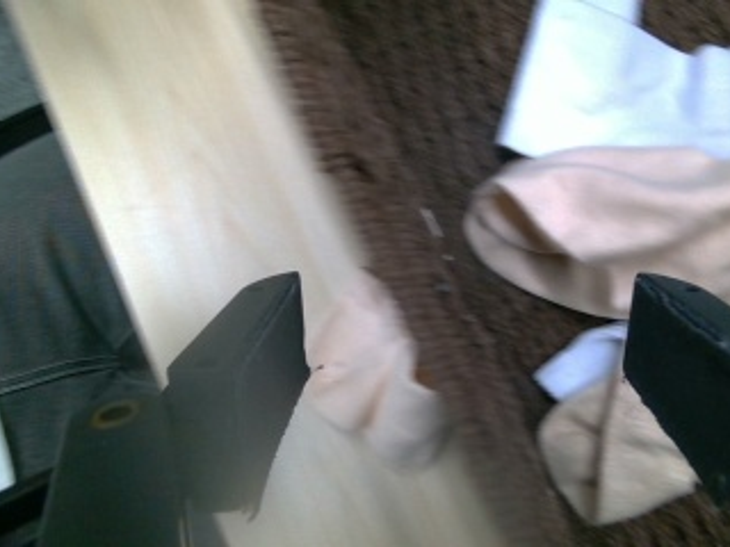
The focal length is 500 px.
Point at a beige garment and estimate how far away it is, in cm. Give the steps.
Pixel: (366, 393)
Edge pixels: (333, 311), (406, 466)
Size in pixels = √((406 - 333)² + (466 - 311)²) = 171 px
Real size ≈ 8.7 cm
Depth = focal length × real size / size in pixels = 500 × 8.7 / 171 = 25.4 cm
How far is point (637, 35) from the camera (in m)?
0.233
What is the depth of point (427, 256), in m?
0.197
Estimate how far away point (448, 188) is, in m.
0.250
